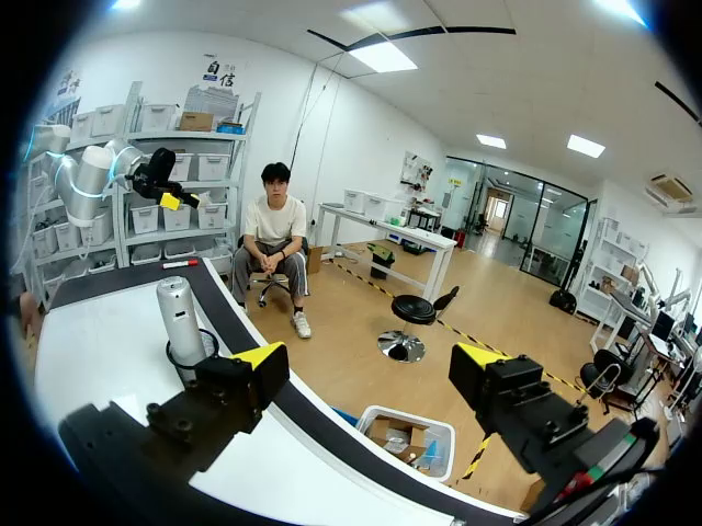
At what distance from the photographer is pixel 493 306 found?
2683mm

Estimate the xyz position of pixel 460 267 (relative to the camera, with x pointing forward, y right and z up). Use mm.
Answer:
(4024, 1768, -74)

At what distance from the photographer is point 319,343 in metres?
1.605

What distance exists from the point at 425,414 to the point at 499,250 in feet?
18.038

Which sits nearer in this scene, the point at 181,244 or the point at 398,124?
the point at 181,244

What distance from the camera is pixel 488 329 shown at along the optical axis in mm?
2132

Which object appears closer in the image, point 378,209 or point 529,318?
point 378,209

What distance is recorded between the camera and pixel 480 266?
4.374m

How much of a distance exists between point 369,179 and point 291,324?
2.950 metres

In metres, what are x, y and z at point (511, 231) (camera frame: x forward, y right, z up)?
(5.167, 3.877, 0.847)

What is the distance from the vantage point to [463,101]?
277.8 cm

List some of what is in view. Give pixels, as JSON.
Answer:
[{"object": "probe", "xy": [178, 316]}]

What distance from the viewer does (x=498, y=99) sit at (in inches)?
90.38

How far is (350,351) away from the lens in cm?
158.6

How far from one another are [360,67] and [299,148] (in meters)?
1.468

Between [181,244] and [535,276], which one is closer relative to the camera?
[181,244]

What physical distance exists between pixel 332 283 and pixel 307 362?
1.253m

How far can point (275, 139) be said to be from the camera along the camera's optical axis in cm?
238.8
